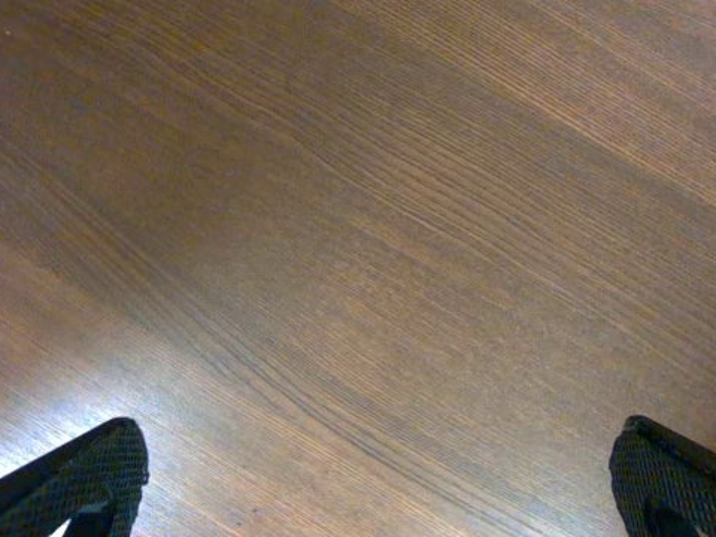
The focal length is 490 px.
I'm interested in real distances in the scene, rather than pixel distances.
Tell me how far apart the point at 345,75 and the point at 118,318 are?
0.25 metres

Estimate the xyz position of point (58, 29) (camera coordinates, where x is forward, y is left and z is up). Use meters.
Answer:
(0.383, 0.228, 0.183)

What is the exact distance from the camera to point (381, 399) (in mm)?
348

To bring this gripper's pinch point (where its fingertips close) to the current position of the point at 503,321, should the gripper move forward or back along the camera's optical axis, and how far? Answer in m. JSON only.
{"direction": "forward", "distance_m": 0.237}

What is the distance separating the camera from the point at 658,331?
12.41 inches

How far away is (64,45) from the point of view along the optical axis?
15.07 inches

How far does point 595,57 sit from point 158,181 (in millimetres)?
325

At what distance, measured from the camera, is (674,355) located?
1.029 feet

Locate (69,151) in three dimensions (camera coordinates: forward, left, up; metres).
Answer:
(0.384, 0.221, 0.090)

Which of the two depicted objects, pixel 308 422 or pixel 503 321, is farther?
pixel 308 422

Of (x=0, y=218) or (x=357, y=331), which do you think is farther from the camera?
(x=0, y=218)

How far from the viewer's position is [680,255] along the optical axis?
0.31 m

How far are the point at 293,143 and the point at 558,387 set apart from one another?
255 mm

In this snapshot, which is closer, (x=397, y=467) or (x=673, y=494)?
(x=673, y=494)

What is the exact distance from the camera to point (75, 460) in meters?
0.08

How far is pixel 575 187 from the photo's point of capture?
322 millimetres

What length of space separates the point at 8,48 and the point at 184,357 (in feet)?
0.91

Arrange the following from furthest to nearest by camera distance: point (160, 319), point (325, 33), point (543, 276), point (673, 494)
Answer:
1. point (160, 319)
2. point (325, 33)
3. point (543, 276)
4. point (673, 494)

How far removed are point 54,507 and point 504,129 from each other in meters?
0.32

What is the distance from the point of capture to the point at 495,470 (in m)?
0.34

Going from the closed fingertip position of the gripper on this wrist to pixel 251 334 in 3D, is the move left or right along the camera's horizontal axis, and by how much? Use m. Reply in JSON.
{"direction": "left", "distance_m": 0.083}

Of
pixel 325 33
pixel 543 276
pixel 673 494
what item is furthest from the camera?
pixel 325 33

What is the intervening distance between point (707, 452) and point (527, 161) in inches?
11.09

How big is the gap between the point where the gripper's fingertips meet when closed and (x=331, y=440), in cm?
27.6

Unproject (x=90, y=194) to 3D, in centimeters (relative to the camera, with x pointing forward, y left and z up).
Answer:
(38.2, 20.4, 5.6)

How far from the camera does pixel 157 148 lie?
372mm

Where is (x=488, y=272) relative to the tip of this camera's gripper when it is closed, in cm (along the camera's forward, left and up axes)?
(23.8, -8.6, 3.1)
